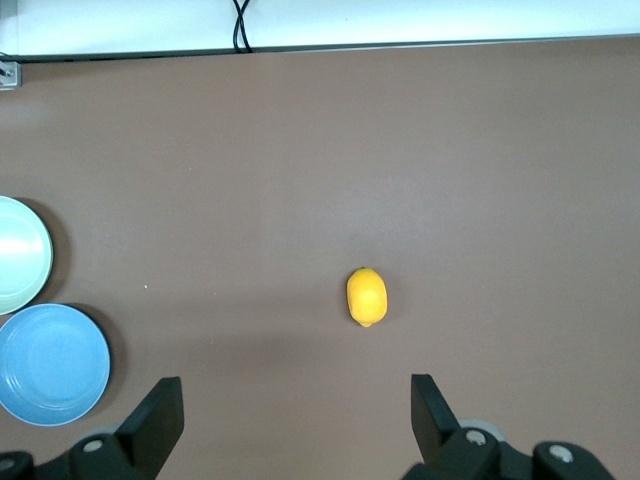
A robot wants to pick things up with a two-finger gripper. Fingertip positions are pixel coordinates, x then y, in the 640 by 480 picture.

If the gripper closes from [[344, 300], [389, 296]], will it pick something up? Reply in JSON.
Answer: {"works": true}

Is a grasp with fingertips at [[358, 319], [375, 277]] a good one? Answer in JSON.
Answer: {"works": false, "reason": "slips"}

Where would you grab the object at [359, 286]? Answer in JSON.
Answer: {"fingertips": [[341, 297], [391, 296]]}

